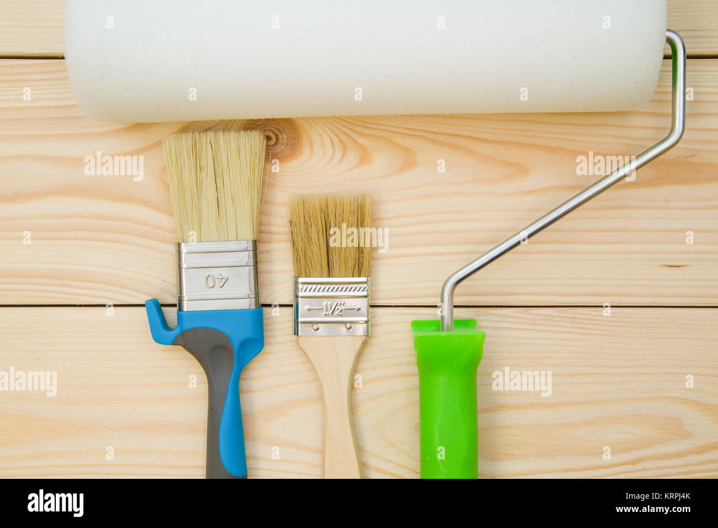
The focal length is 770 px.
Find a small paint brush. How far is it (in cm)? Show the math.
Pixel: (332, 309)
Opposite edges: (328, 195), (339, 477)
Span in pixels = √((339 − 328)² + (477 − 195)²) = 282 px
True span ≈ 14.3 cm
Depth = focal length × true span ÷ span in pixels = 770 × 14.3 ÷ 282 = 39.0 cm
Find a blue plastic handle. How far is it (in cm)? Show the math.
Pixel: (243, 353)
Opposite edges: (205, 310), (244, 475)
Span in pixels = √((244 − 205)² + (475 − 310)²) = 170 px
True span ≈ 8.6 cm
Depth = focal length × true span ÷ span in pixels = 770 × 8.6 ÷ 170 = 39.0 cm
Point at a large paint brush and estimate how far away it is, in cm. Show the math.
Pixel: (217, 274)
Opposite edges: (214, 133), (222, 475)
Span in pixels = √((222 − 214)² + (475 − 133)²) = 342 px
True span ≈ 17.2 cm
Depth = focal length × true span ÷ span in pixels = 770 × 17.2 ÷ 342 = 38.7 cm
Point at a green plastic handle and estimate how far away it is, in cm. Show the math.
Pixel: (449, 398)
Opposite edges: (450, 477), (454, 320)
Span in pixels = √((454 − 450)² + (477 − 320)²) = 157 px
True span ≈ 7.6 cm
Depth = focal length × true span ÷ span in pixels = 770 × 7.6 ÷ 157 = 37.3 cm
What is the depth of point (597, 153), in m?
0.401
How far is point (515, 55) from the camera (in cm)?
35.6
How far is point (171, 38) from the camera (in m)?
0.357
